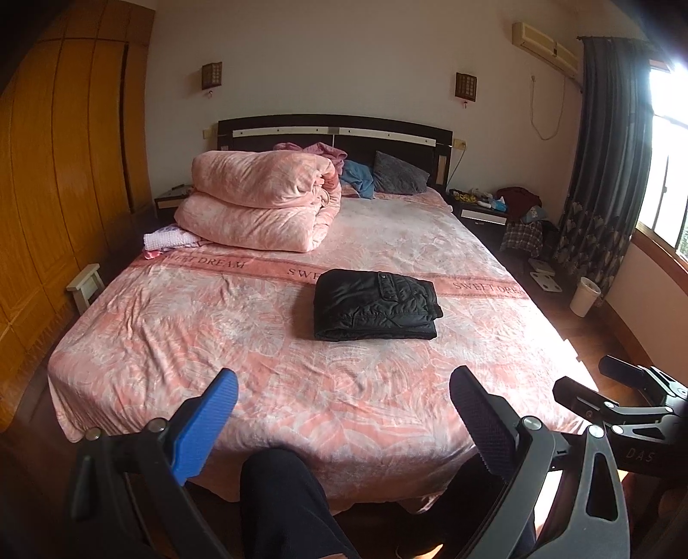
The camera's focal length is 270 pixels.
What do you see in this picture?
I see a bedroom with a large bed covered in a pink patterned sheet, with a folded duvet and a folded black item on top, wooden wardrobe doors on the left, a curtained window on the right, and gripper jaws in the foreground.
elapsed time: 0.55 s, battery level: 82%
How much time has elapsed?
0.55 s
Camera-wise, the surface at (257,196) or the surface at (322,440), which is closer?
the surface at (322,440)
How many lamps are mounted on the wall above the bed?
There are two wall lamps.
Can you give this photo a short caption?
A folded black garment lies on a pink patterned bed in a sunlit bedroom.
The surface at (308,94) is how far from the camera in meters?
1.68 m
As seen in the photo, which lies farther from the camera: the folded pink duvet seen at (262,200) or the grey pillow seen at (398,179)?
the grey pillow
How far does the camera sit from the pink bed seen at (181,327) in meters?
0.64 m
